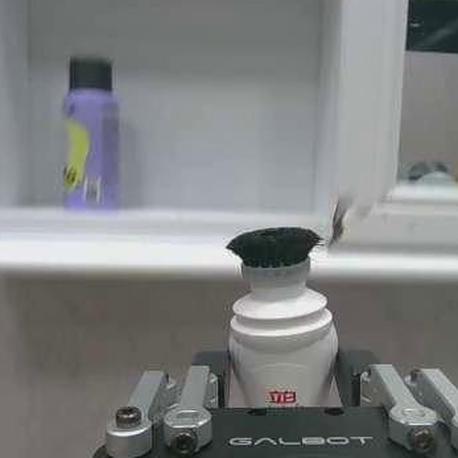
The purple bottle at (91, 110) measures 0.039 m across.
The object referred to as the purple bottle at (91, 110) is roughly 0.119 m long.
From where the picture was taken, the purple bottle at (91, 110) is about 0.404 m away.
